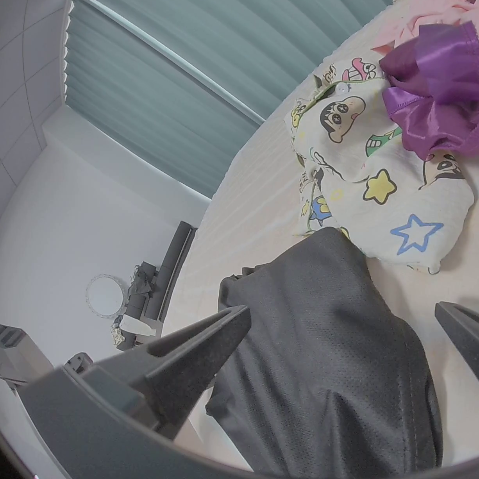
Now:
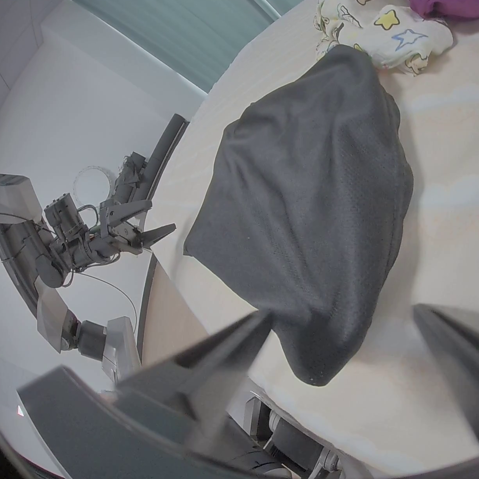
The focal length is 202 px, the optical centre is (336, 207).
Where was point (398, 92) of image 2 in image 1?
[413, 302]
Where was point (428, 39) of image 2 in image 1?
[444, 231]
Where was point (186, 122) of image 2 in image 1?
[193, 228]
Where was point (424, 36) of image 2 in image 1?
[438, 226]
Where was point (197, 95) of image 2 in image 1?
[201, 201]
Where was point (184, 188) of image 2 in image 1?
hidden
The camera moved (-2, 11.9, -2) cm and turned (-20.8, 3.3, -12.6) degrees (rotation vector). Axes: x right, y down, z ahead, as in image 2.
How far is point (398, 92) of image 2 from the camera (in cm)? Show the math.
Match in image 1: (413, 302)
Lens distortion: too large to triangulate
Estimated depth ~ 15.1 cm
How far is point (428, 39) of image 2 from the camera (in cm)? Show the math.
Match in image 1: (444, 231)
Lens distortion: too large to triangulate
Estimated depth ~ 12.1 cm
